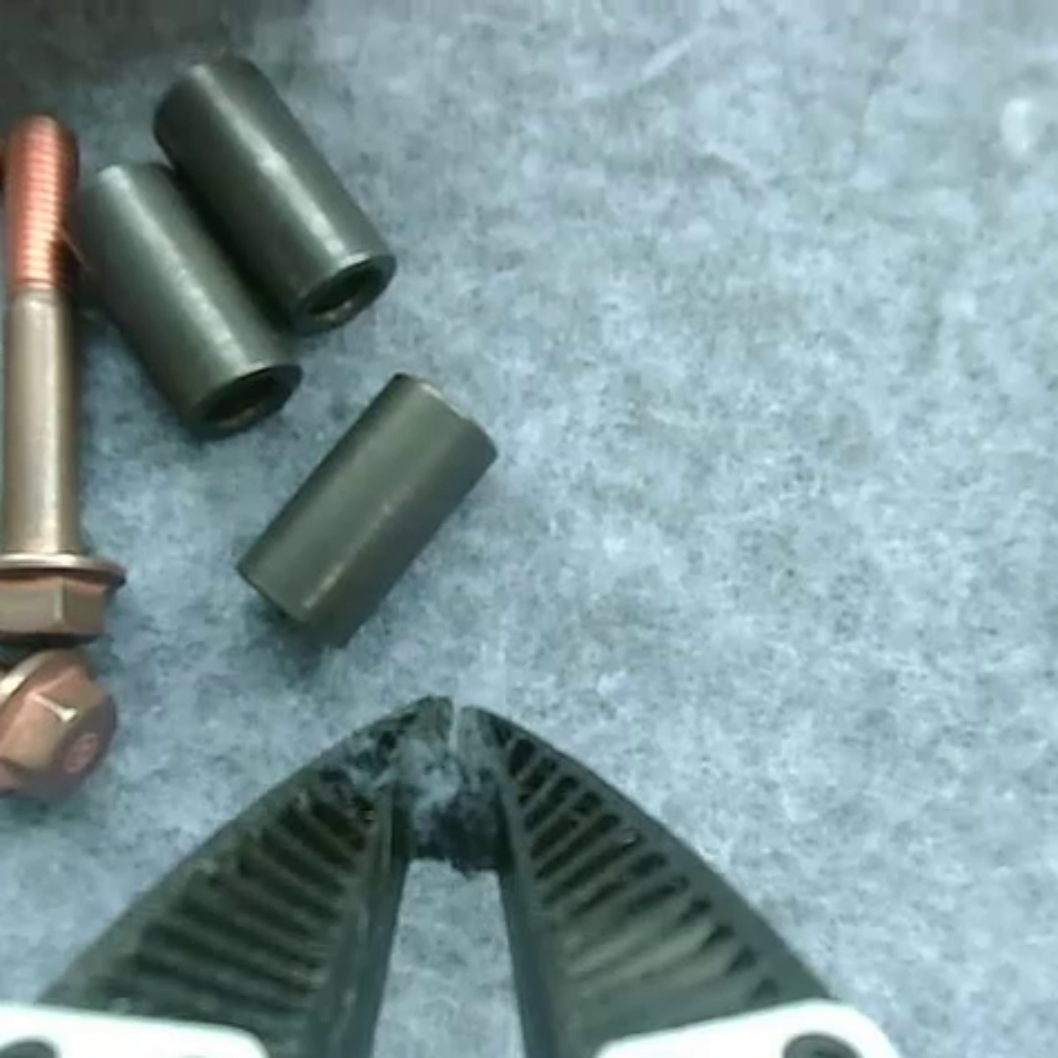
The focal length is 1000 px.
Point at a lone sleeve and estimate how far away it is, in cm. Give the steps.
Pixel: (370, 504)
Edge pixels: (284, 613), (451, 408)
Size in pixels = √((451 − 284)² + (613 − 408)²) = 264 px
Actual size ≈ 3.3 cm
Distance from the camera = focal length × actual size / size in pixels = 1000 × 3.3 / 264 = 12.5 cm
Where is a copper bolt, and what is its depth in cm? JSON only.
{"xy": [38, 379], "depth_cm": 13.4}
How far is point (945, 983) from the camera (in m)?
0.134
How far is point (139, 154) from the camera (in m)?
0.148
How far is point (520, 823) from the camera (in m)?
0.102
